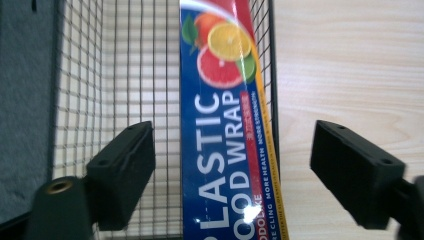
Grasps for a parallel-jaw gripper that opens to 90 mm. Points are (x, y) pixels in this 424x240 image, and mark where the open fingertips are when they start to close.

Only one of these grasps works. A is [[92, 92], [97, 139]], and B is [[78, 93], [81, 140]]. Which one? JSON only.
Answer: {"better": "B", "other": "slips"}

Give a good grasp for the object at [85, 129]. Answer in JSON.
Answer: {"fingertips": [[62, 122], [98, 124]]}

